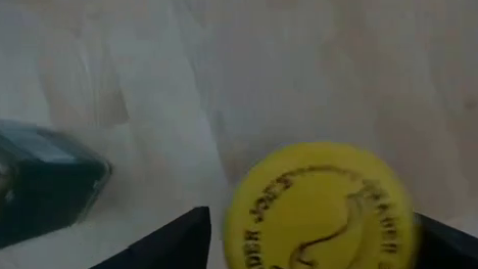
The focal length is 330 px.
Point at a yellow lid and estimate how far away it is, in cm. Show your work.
Position in the image: (321, 234)
Edges: (225, 237), (416, 237)
Apparent size = 416 - 225 = 191 px
True size ≈ 4.6 cm
Depth = focal length * true size / apparent size = 330 * 4.6 / 191 = 7.9 cm
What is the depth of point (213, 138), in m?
0.187
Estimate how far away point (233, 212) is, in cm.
7.8
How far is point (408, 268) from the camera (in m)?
0.081
